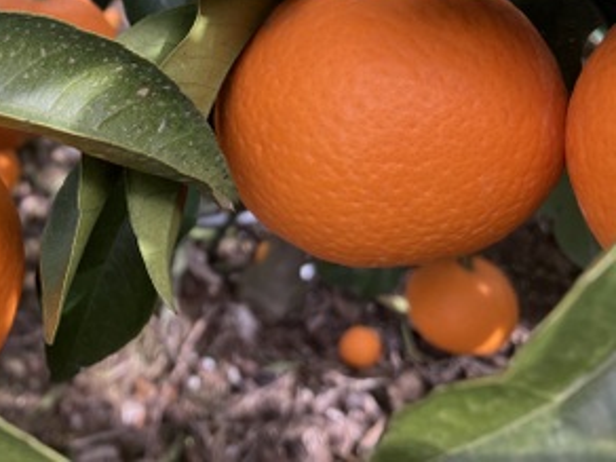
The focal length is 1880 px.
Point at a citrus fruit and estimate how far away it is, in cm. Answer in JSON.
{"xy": [393, 119], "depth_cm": 38.5}
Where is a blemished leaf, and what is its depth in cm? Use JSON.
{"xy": [9, 83], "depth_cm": 38.4}
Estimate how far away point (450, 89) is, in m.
0.385
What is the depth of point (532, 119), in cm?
39.3
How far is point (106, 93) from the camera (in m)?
0.387
